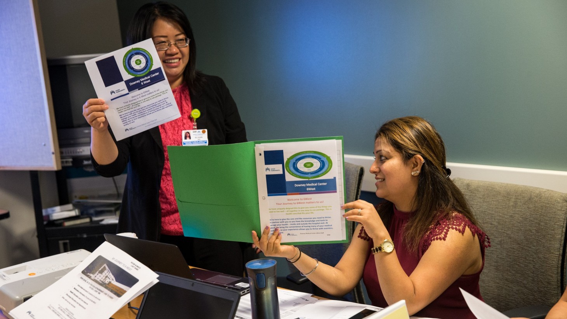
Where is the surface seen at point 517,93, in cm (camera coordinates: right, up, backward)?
(98, 28, -204)

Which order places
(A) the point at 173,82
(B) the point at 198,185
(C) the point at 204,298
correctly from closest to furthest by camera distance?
(C) the point at 204,298 → (B) the point at 198,185 → (A) the point at 173,82

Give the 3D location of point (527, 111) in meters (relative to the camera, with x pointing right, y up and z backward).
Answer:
(1.02, 0.20, -2.02)

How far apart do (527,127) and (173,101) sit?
1.45m

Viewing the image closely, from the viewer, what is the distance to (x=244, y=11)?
3.33 m

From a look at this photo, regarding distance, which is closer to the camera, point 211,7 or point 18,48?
point 18,48

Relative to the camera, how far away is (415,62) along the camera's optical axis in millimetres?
2385

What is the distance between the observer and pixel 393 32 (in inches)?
96.6

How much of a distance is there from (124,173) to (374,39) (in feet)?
7.30

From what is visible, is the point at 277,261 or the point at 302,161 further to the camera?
the point at 277,261

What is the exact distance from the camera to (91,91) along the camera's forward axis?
3283 mm

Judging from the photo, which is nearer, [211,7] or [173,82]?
[173,82]

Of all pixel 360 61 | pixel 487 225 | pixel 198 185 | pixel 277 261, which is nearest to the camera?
pixel 198 185

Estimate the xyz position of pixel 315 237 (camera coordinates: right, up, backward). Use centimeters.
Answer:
(9, -23, -141)

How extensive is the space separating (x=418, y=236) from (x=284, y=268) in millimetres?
1981

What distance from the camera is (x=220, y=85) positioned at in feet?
7.29

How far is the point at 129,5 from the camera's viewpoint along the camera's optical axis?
3945 millimetres

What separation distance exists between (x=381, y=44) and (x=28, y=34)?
6.73 feet

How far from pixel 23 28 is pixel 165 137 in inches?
59.2

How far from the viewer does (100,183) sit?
147 inches

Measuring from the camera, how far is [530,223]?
1632mm

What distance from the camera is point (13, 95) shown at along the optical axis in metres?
2.98

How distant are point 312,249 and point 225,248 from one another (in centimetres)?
52
